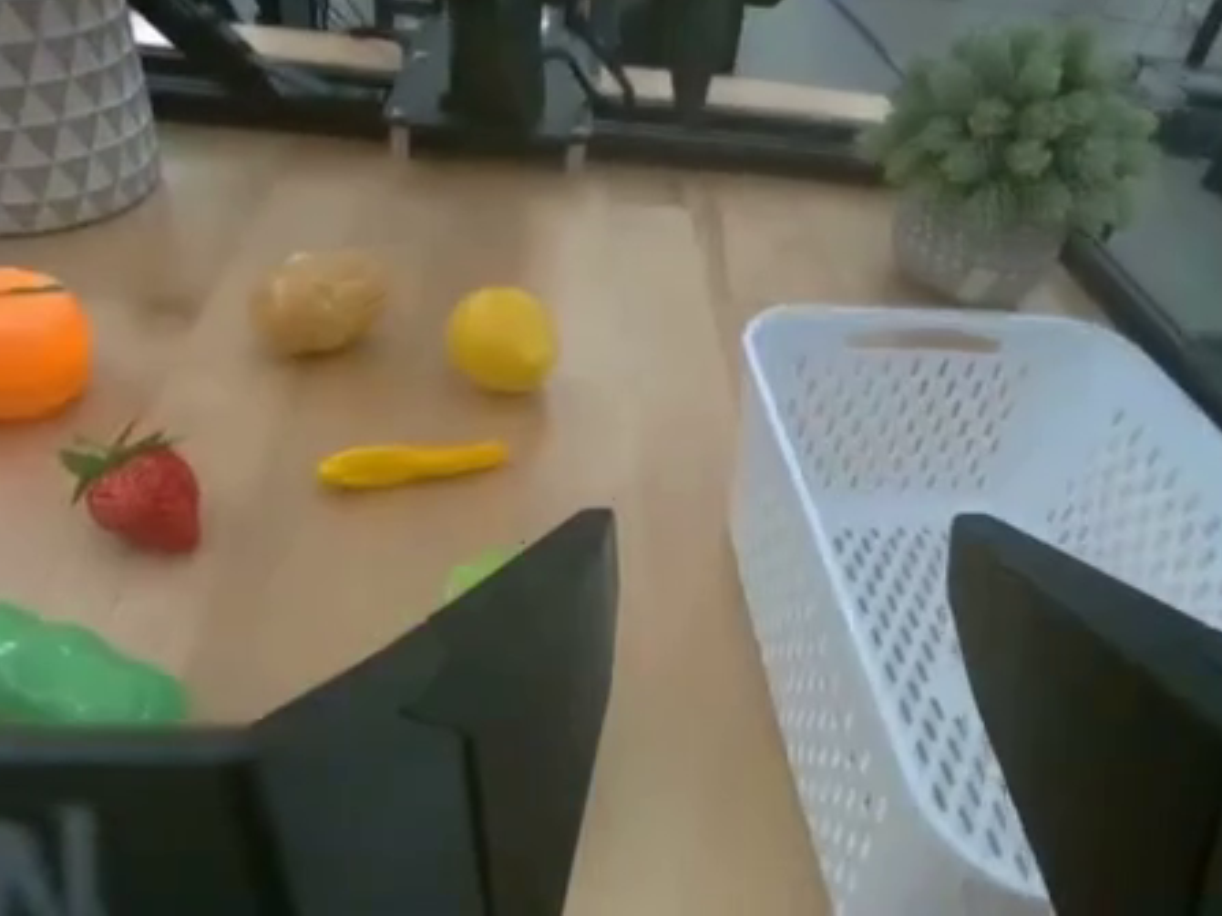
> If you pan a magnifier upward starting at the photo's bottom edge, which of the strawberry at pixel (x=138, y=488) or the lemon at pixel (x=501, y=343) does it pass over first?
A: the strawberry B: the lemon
A
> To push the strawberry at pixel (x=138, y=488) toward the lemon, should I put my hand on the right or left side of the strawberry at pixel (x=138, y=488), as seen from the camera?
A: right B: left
B
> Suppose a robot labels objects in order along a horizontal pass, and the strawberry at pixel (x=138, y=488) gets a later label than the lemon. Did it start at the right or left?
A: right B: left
A
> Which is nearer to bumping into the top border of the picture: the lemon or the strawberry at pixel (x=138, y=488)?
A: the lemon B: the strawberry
A
